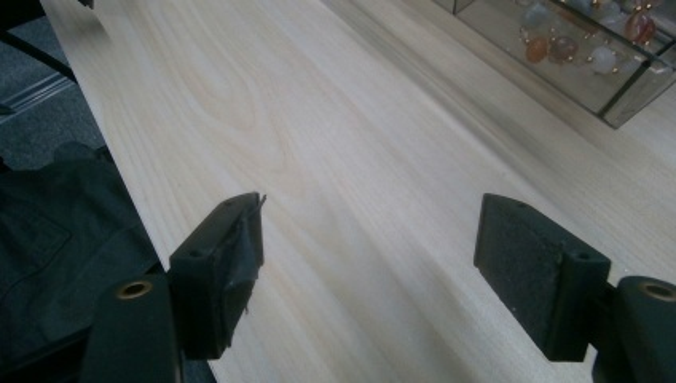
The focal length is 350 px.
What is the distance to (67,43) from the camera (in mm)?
210

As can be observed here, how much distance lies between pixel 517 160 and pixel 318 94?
0.315ft

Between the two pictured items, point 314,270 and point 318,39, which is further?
point 318,39

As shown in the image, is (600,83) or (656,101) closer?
(600,83)

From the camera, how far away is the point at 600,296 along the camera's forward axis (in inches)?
2.64

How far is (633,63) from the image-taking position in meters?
0.10

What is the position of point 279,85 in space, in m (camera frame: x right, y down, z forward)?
(-0.029, -0.055, 0.177)

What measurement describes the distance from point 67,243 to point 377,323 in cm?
21.6

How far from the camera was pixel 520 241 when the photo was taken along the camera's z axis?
8.0 centimetres

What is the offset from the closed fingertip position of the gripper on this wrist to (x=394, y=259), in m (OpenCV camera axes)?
(0.013, 0.018, 0.021)

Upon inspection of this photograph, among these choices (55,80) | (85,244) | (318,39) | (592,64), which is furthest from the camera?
(55,80)

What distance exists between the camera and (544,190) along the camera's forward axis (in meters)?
0.14

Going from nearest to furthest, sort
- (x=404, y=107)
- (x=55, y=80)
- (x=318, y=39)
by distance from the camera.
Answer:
(x=404, y=107) < (x=318, y=39) < (x=55, y=80)

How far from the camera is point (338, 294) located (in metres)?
0.13

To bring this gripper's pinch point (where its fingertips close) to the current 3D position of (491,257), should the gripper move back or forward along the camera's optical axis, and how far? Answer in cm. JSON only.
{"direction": "back", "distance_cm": 2.0}

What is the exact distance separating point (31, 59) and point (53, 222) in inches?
48.06

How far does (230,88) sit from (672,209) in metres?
0.20

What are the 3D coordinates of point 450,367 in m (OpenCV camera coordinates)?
(0.039, 0.059, 0.117)

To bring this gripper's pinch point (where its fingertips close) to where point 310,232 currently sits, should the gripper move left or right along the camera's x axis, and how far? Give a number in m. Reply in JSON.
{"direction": "left", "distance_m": 0.020}

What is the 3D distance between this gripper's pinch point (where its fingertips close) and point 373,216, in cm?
3.0

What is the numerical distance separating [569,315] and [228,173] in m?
0.13

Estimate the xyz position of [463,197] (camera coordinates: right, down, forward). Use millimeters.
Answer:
(52, 2, 142)

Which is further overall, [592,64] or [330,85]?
[330,85]

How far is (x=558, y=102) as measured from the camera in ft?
0.51

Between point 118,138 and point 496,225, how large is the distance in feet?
0.58

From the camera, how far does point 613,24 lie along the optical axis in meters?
0.12

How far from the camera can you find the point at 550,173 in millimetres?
143
